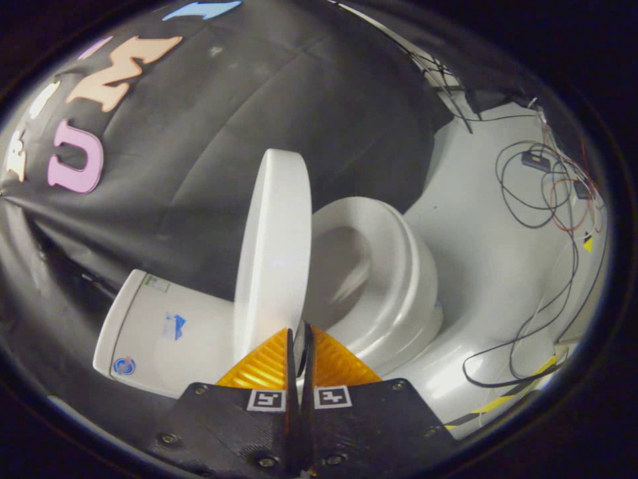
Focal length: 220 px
Camera distance of the surface at (270, 265) in cm? Number only.
=> 13.2
Check whether the distance from the camera to the surface at (372, 375) is below 5.1 cm. Reply YES or NO.
=> NO
is the camera less than 30 cm away from the surface at (288, 287)
Reply YES or NO.
=> YES
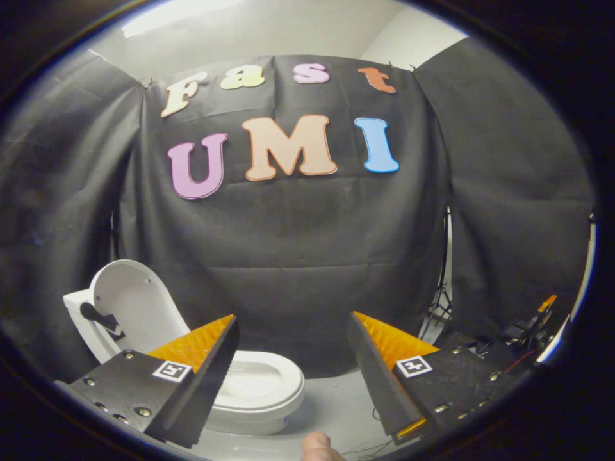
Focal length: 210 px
Camera distance of the surface at (207, 235) in cm? Number only.
=> 79.8
Check whether the distance from the camera to the surface at (328, 125) is below 60 cm. Reply YES or NO.
=> NO
is the camera less than 200 cm away from the surface at (341, 321)
Reply YES or NO.
=> YES
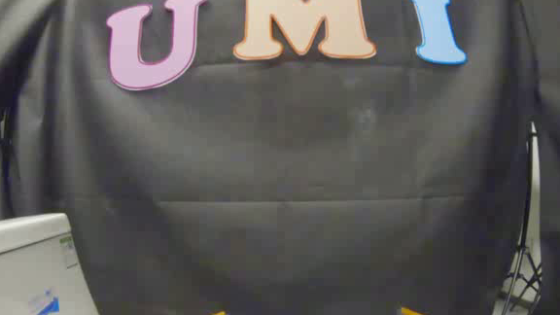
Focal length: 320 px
Camera distance of the surface at (94, 246) in cm? Number only.
=> 74.6
Check whether the distance from the camera to the surface at (442, 146) is below 110 cm. Reply YES or NO.
=> YES
is the camera less than 20 cm away from the surface at (75, 297)
Reply YES or NO.
=> NO
